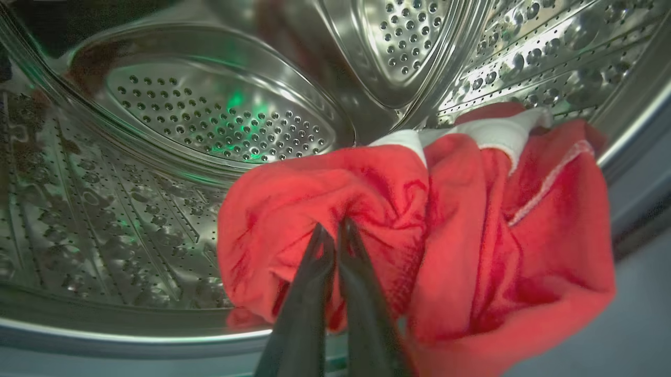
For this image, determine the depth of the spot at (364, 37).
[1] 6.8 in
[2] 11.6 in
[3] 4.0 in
2
